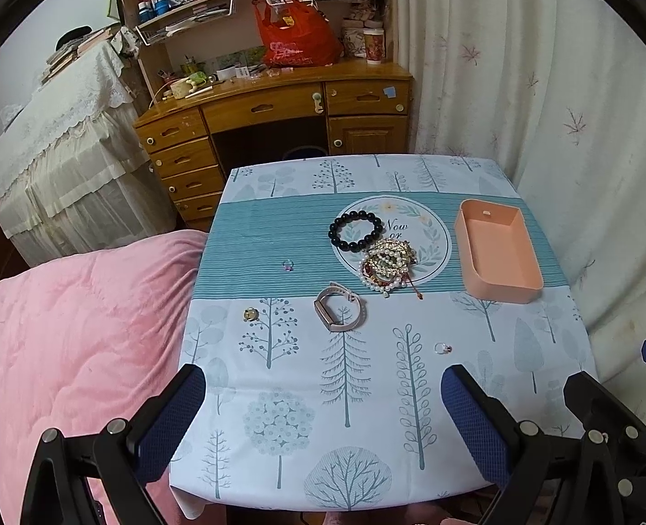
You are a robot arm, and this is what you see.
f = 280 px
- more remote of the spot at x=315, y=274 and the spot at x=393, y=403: the spot at x=315, y=274
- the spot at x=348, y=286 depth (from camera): 41 centimetres
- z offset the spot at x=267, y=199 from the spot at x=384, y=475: 30 centimetres
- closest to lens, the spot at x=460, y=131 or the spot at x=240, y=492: the spot at x=240, y=492
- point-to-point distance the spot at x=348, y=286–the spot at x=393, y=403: 18 centimetres
